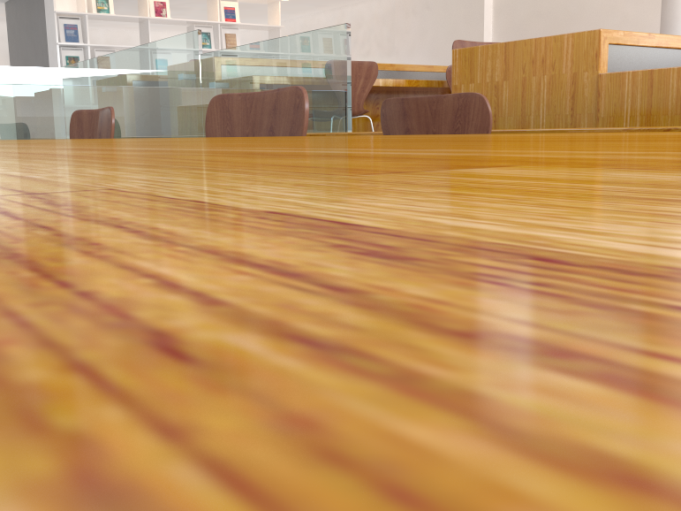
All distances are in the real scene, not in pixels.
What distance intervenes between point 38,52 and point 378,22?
170 inches

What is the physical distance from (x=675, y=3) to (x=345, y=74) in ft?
8.66

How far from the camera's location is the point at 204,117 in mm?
3289

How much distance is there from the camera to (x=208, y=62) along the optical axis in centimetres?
492

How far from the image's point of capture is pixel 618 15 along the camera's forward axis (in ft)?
24.9

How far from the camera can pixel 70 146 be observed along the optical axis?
1.19 ft

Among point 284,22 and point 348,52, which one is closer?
point 348,52

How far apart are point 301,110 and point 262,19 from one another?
1142 cm

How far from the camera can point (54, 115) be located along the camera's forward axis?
9.46 feet

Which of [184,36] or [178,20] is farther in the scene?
[178,20]

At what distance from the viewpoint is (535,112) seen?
3.11 metres

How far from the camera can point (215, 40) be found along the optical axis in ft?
31.7

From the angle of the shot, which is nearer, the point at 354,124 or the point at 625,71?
the point at 625,71

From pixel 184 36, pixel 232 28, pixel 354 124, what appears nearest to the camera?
pixel 184 36

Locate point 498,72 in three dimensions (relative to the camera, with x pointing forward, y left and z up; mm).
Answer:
(3248, -646, 750)

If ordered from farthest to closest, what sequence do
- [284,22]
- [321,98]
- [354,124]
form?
[284,22], [354,124], [321,98]

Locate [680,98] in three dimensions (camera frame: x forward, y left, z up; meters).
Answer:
(2.61, -1.11, 0.51)

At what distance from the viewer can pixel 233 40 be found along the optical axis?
9.70 metres

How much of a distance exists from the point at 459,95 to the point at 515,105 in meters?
1.47

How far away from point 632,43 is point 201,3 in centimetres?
857

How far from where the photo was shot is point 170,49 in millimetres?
5365

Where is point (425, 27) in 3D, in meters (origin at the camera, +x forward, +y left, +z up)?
(9.60, -1.02, 2.76)

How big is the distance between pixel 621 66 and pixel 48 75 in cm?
592
